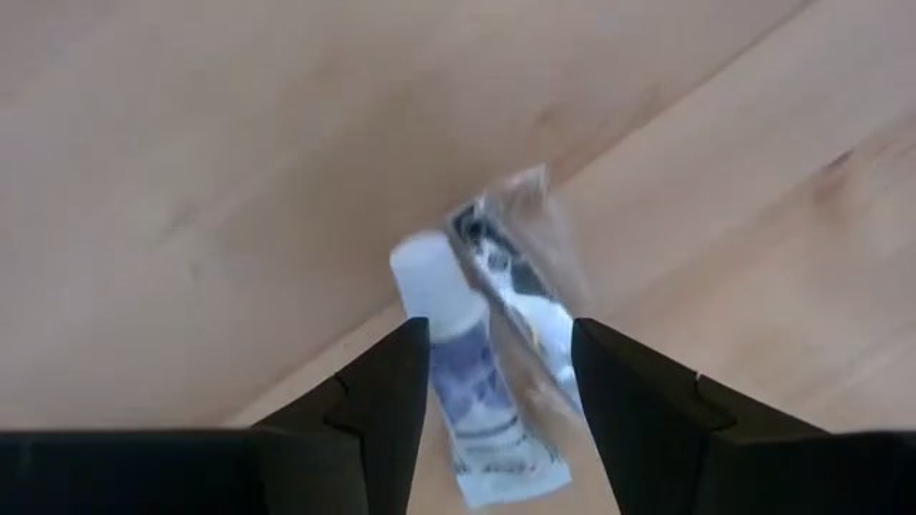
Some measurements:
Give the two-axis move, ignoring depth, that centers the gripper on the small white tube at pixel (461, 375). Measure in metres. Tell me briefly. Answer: Approximately 0.010 metres to the left and 0.018 metres down.
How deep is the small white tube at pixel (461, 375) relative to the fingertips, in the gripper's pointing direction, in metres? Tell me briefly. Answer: Approximately 0.013 metres.
